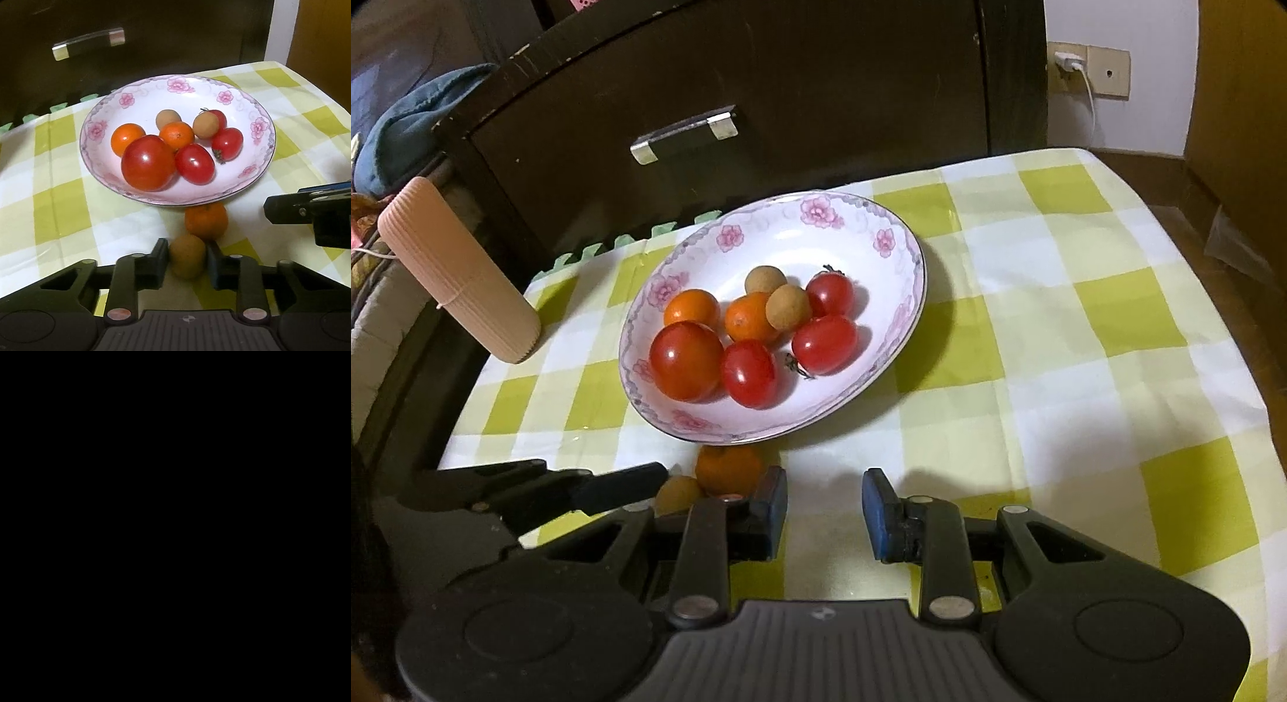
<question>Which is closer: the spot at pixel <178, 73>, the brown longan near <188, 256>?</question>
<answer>the brown longan near <188, 256></answer>
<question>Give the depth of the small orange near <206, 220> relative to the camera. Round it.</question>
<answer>6 in</answer>
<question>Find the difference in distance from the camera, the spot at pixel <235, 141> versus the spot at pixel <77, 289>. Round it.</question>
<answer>5 in</answer>
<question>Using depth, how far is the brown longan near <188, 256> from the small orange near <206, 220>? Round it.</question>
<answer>1 in</answer>
